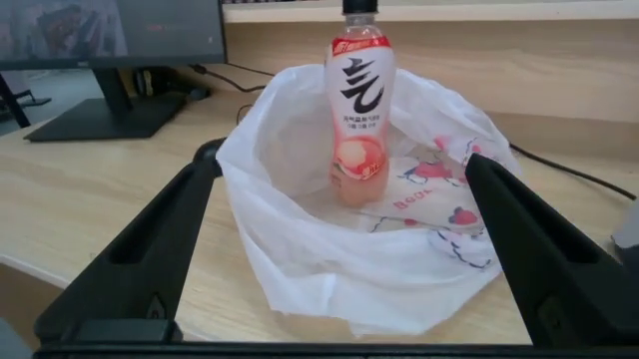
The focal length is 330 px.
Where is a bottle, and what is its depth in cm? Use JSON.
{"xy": [360, 56], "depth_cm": 27.7}
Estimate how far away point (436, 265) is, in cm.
25.7
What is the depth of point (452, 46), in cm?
52.5
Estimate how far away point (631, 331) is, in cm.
5.9
